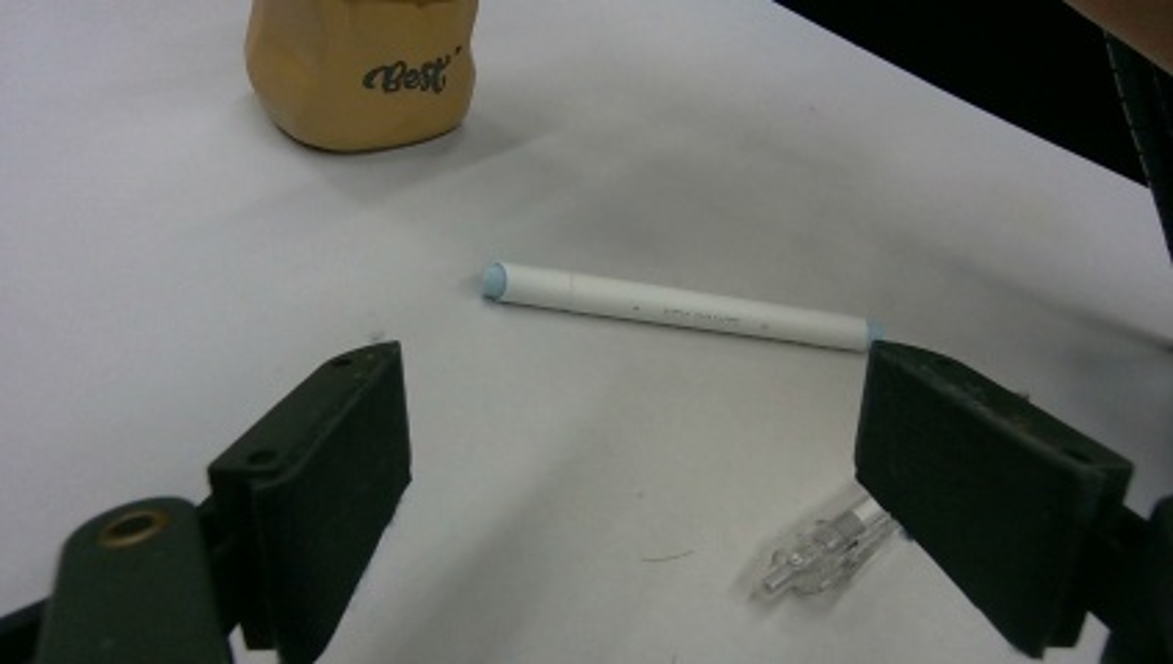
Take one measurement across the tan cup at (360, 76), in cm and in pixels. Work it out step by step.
Actual size ≈ 7.9 cm
Edges: (250, 76), (474, 76)
Size in the image = 474 - 250 = 224 px
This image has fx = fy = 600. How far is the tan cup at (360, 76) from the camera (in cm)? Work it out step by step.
Depth = focal length · actual size / size in the image = 600 · 7.9 / 224 = 21.2 cm
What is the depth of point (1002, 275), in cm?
29.2
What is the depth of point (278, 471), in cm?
6.2
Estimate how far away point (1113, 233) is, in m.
0.358
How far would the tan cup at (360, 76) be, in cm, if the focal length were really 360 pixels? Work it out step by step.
Depth = focal length · actual size / size in the image = 360 · 7.9 / 224 = 12.7 cm
